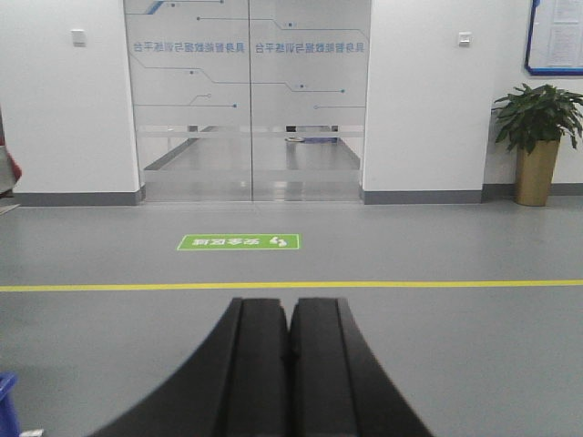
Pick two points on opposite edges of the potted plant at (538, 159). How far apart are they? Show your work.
Physical span ≈ 93.6 cm
Edges: (538, 87), (538, 205)
Apparent span = 205 - 87 = 118 px
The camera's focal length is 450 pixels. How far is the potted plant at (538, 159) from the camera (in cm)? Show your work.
Depth = focal length × physical span / apparent span = 450 × 93.6 / 118 = 356.9 cm
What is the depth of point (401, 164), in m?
3.63
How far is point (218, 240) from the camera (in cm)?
288.1
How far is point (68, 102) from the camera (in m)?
3.51
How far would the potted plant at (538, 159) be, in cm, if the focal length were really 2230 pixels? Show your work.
Depth = focal length × physical span / apparent span = 2230 × 93.6 / 118 = 1768.9 cm
